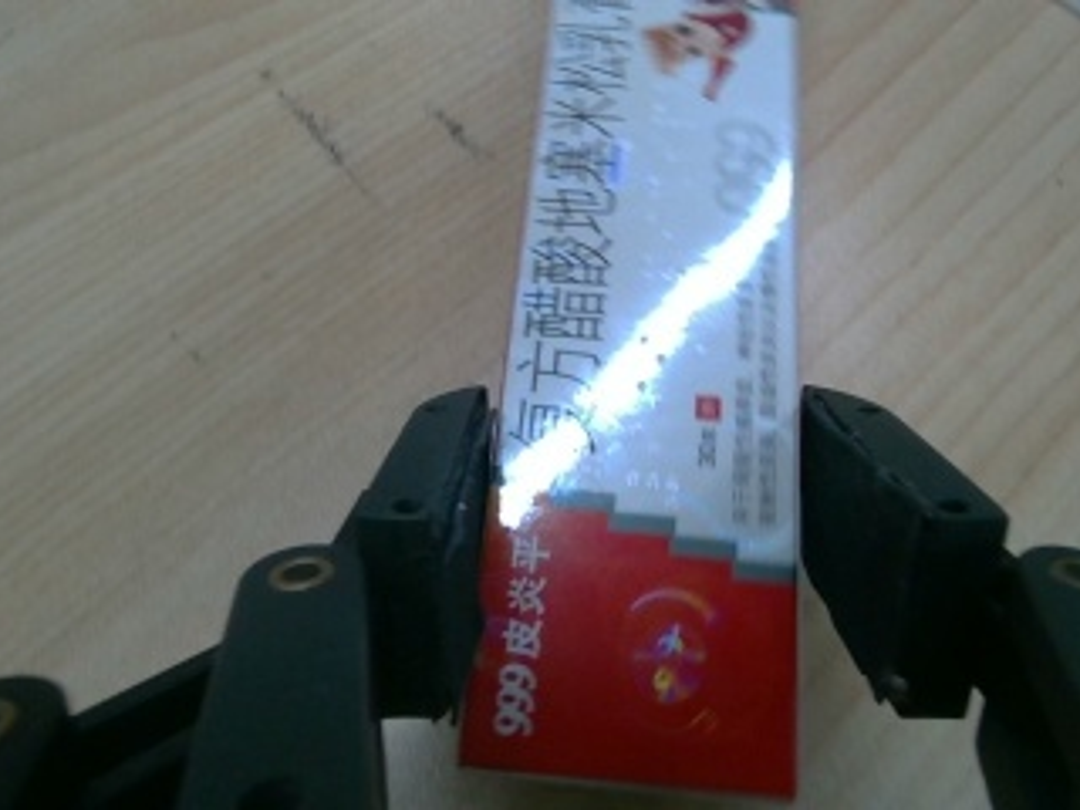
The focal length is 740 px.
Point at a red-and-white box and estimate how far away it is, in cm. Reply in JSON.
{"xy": [646, 507], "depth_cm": 8.8}
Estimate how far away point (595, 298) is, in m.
0.097
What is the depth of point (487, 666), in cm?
8.2
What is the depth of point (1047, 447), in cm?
11.7
